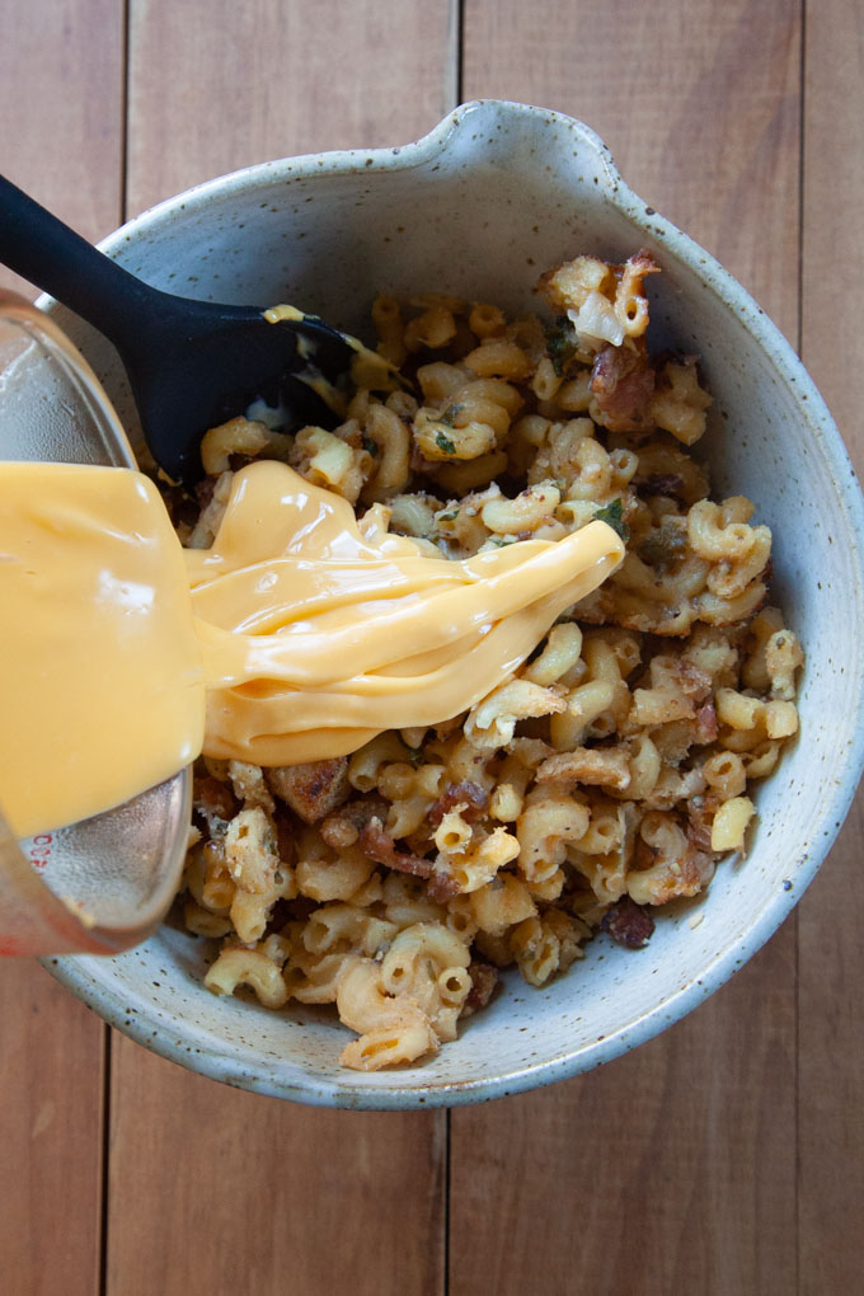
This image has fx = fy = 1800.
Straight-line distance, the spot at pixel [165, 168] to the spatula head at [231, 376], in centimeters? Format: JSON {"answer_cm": 9}
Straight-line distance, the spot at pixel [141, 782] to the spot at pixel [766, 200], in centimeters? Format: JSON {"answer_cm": 25}
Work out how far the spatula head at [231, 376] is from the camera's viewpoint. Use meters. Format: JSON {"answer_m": 0.47}
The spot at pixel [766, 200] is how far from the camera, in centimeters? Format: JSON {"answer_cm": 52}
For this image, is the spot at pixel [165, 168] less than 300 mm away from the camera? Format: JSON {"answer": false}
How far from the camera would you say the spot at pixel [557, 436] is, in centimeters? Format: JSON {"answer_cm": 48}
